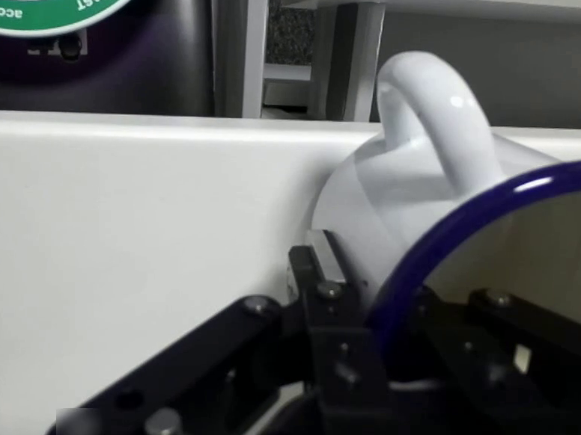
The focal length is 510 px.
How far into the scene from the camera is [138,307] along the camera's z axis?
0.185 m

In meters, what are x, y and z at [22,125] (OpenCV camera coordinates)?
(-0.087, -0.030, 0.157)

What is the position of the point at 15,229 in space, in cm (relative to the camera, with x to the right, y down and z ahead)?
(-9.3, 0.4, 16.4)

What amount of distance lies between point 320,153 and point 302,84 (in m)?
0.271

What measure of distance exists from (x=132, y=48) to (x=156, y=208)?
0.176m

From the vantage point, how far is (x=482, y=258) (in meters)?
0.188

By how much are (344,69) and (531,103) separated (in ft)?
0.564

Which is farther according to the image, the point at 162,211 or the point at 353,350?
the point at 162,211

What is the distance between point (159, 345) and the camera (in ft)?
0.629

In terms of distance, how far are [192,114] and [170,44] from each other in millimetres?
46

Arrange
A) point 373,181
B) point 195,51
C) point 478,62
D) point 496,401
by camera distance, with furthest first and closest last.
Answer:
1. point 478,62
2. point 195,51
3. point 373,181
4. point 496,401

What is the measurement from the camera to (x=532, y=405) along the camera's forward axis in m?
0.087

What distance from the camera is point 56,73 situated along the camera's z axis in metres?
0.298

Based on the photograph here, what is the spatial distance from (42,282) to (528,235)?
0.168 metres

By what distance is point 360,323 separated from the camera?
0.110 m

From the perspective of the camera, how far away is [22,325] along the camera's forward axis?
0.574ft

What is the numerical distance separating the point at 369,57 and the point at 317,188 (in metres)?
0.157

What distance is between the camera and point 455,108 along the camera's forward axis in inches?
4.94

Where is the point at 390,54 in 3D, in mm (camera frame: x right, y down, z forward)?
(66, -111, 352)

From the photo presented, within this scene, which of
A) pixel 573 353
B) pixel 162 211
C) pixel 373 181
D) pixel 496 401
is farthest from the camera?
pixel 162 211

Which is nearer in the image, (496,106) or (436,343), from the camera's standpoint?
(436,343)

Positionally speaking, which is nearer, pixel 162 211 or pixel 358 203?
pixel 358 203

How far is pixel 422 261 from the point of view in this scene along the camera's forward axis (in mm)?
118
